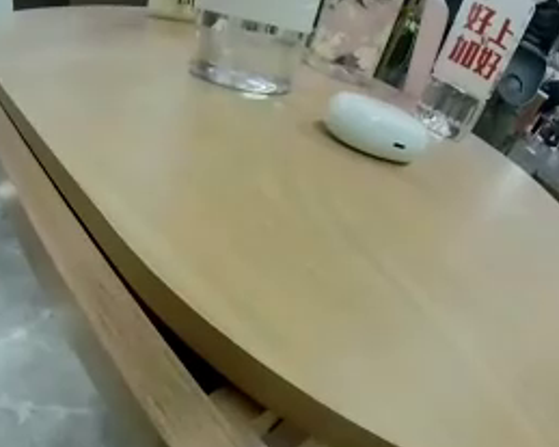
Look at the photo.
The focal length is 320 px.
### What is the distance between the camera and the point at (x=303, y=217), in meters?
The depth is 0.113 meters.

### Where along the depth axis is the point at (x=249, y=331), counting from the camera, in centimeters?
That's 6.7 centimeters.

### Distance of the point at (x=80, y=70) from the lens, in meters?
0.196 meters from the camera.

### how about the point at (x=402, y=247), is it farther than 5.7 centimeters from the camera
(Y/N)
Y

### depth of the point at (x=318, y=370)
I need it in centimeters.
Approximately 6.5 centimeters.

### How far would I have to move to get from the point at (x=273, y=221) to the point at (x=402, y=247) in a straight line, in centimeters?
It's about 4.9 centimeters.

